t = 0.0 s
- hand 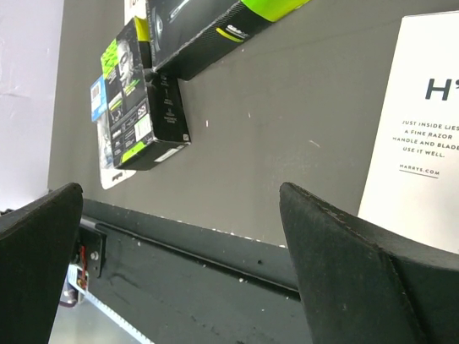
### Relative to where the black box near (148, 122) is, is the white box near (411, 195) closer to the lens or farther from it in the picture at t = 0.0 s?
Closer.

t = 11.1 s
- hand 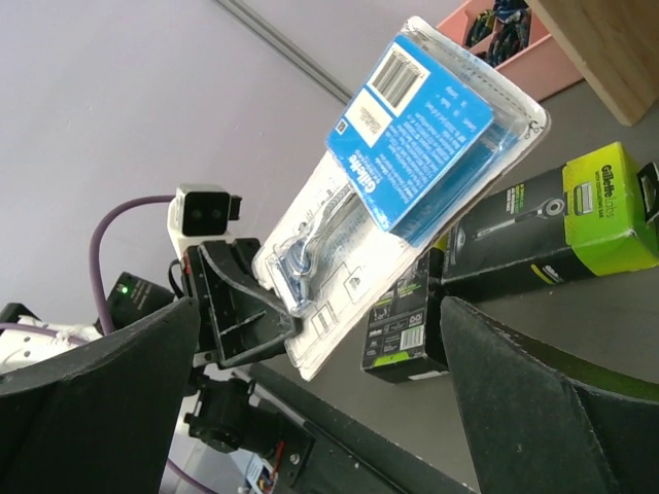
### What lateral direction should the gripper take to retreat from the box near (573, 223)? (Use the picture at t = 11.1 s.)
Left.

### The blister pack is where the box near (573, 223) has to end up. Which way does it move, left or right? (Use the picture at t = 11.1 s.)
Left.

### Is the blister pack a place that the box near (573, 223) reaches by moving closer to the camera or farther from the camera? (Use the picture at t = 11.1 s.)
Closer.

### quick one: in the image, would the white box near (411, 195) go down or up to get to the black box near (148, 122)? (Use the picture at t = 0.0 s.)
Up.

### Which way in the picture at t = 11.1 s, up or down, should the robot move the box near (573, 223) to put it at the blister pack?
Up.

